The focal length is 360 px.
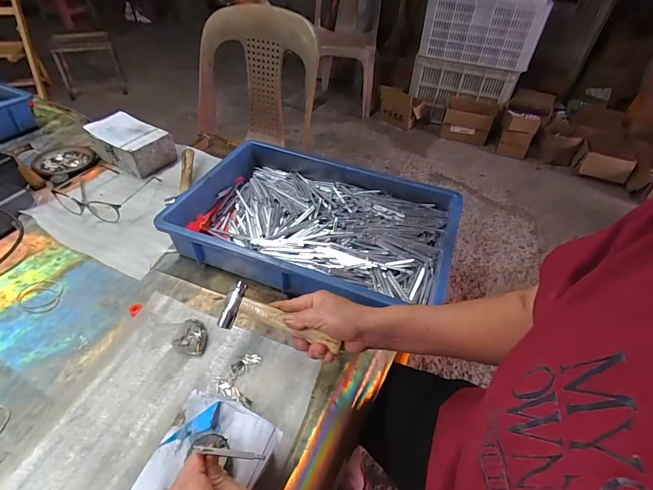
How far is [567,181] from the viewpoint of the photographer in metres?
1.488

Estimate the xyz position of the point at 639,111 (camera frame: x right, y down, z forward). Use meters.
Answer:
(1.278, -0.543, 1.452)

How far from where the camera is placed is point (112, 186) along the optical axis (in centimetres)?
69.6

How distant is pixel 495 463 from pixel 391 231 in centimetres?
36.4

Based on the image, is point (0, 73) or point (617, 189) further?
point (0, 73)

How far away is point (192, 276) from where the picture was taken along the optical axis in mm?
566

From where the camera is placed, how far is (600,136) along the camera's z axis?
1496 mm

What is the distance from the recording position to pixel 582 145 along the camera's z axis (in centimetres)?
151.9

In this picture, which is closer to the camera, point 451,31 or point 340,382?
point 340,382

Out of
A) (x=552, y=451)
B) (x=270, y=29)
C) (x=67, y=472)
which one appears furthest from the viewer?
(x=270, y=29)

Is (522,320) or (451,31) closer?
(522,320)

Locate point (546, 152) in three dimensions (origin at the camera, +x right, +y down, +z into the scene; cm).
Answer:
(97.5, -40.8, 157.4)

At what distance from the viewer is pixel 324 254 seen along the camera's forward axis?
548 mm

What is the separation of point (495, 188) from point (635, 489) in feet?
5.010

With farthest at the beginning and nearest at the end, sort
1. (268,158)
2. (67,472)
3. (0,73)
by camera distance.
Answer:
(0,73), (268,158), (67,472)

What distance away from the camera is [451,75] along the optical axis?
1.653 meters

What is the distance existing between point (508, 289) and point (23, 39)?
7.934 ft

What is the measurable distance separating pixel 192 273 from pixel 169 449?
0.278 metres

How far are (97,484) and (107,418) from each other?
0.208 feet

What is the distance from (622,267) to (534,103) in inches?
65.67

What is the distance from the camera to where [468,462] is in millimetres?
291

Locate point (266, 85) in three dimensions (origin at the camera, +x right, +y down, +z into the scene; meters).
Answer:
(-0.174, -0.457, 1.022)

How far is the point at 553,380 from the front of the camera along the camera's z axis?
238 mm
